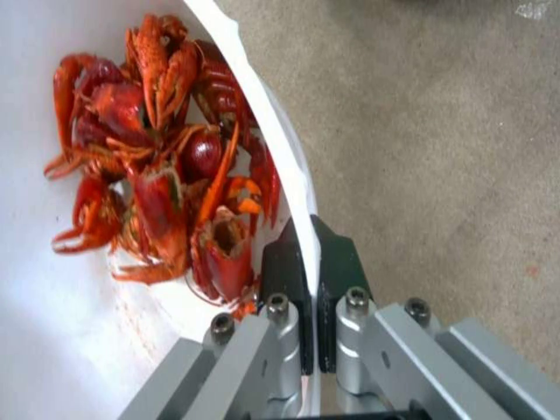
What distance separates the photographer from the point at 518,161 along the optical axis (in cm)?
57.5

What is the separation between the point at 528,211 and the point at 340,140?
1.329ft

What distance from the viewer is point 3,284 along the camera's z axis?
183 mm

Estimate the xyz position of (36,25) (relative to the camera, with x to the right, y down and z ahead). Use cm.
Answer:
(-13.8, -7.9, 15.8)

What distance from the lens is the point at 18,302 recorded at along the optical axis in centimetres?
18.8

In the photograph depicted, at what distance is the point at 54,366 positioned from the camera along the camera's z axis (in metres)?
0.194

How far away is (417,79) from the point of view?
631mm

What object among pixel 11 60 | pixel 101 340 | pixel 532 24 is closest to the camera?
pixel 11 60

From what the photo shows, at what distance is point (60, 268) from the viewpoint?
20.2 centimetres

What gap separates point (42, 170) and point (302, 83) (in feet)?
2.072

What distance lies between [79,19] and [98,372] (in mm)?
178

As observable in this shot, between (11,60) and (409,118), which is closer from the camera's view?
(11,60)

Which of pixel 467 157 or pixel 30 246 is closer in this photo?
pixel 30 246

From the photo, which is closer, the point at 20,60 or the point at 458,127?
the point at 20,60

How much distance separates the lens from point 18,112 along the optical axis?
0.562 feet

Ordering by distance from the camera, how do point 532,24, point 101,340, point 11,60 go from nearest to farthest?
point 11,60
point 101,340
point 532,24

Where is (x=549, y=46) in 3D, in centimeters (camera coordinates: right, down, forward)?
(51.4, -23.6, 53.7)

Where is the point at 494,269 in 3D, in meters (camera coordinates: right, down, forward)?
(0.468, 0.096, 0.611)

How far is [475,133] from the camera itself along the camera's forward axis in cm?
59.9

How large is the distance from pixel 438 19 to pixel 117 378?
728 mm

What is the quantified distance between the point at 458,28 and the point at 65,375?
756mm

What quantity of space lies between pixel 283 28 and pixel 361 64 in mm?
221

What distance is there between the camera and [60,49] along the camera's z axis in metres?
0.167
